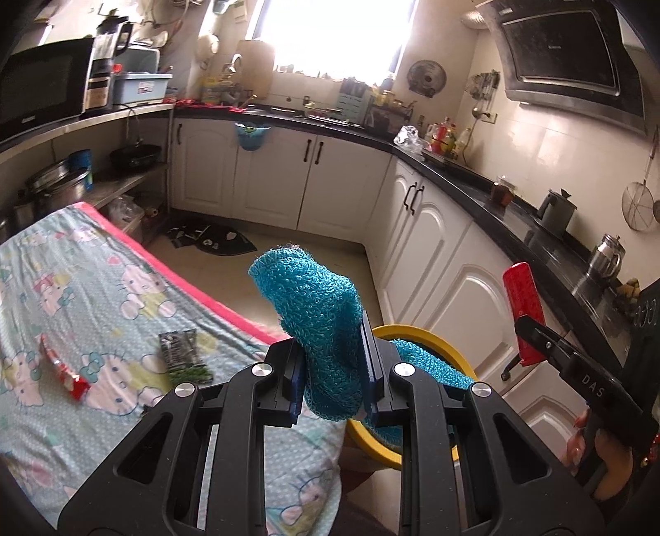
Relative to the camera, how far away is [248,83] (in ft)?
4.499

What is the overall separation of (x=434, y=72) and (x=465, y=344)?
1.849m

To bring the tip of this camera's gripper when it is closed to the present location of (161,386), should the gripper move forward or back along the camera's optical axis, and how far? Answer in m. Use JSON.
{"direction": "forward", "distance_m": 0.077}

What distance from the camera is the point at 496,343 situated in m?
0.421

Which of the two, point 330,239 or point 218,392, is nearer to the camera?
point 218,392

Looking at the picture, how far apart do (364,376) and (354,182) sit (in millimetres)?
1364

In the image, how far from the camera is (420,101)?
1.501m

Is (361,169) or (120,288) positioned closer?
(120,288)

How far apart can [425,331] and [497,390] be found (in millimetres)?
206

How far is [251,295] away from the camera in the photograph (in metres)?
1.141

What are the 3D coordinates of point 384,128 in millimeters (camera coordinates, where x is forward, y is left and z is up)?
(1548, -375, 921)

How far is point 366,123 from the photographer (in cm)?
157.2

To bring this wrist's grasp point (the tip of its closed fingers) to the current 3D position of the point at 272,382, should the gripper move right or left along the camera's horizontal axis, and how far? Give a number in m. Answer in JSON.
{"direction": "left", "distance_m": 0.018}

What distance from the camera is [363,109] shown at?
154.5 centimetres

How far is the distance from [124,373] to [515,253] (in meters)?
0.630

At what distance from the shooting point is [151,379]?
0.207m

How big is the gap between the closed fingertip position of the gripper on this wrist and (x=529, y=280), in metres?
0.178

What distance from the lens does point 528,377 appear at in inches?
12.31

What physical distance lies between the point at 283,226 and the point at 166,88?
112.3 cm

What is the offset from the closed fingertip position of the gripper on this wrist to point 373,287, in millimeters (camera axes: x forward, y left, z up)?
(1240, -237, -102)

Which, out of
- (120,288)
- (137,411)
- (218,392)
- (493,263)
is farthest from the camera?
(493,263)

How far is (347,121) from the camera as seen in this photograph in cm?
155.4

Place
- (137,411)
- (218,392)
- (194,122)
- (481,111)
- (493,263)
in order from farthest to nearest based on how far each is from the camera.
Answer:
(481,111) → (194,122) → (493,263) → (137,411) → (218,392)

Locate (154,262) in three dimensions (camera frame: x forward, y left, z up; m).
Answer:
(0.355, 0.295, 0.001)

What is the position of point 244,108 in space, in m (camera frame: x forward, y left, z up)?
(1.211, 0.489, 0.888)

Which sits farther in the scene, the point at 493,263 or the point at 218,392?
the point at 493,263

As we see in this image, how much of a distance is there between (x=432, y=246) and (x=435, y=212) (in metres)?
0.119
